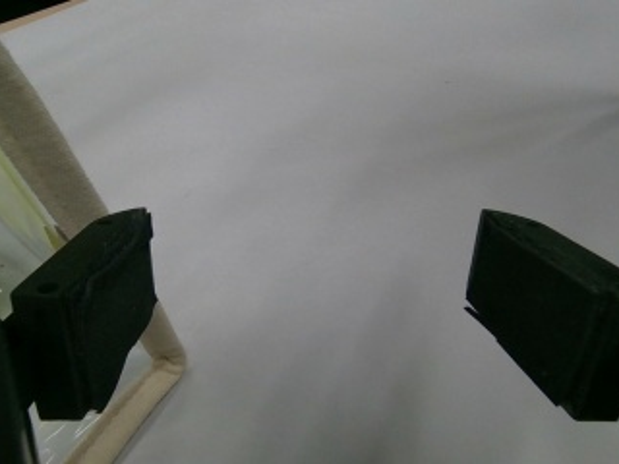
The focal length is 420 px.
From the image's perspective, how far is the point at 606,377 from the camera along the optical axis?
0.242 ft

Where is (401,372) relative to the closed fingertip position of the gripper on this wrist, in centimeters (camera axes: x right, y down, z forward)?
(2.8, 4.6, 3.3)

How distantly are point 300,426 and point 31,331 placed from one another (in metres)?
0.091

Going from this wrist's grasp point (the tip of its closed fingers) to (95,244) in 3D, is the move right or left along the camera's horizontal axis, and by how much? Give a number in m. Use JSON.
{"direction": "left", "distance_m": 0.042}

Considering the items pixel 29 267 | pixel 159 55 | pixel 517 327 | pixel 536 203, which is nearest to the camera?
pixel 517 327

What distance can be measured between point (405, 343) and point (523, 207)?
0.102 m

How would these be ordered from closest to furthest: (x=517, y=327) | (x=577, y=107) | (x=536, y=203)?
(x=517, y=327) → (x=536, y=203) → (x=577, y=107)

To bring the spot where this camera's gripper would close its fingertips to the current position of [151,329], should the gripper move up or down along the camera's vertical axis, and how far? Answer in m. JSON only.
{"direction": "down", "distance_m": 0.027}

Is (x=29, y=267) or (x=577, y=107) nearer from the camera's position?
(x=29, y=267)

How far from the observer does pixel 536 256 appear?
0.082 meters

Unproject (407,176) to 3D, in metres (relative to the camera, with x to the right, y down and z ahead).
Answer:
(0.051, -0.029, 0.223)

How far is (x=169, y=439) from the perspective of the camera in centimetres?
12.5

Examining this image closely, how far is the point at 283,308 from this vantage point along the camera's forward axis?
6.36 inches

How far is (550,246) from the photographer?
0.280ft

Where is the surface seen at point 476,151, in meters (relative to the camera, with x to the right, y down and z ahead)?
(0.094, -0.045, 0.243)

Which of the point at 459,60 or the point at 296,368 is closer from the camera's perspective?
the point at 296,368

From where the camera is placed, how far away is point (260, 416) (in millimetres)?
132

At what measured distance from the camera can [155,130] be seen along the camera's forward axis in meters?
0.250

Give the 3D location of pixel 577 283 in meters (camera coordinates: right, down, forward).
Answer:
(0.046, 0.009, 0.074)

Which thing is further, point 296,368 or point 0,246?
point 0,246

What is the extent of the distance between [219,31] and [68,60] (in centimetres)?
12.8

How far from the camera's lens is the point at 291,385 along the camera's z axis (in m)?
0.140

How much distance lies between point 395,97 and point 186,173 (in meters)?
0.151

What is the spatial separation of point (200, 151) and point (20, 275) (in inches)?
4.32

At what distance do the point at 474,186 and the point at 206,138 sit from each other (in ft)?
0.496

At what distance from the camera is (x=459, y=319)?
0.529ft

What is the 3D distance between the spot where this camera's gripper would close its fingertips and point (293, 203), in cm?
9.5
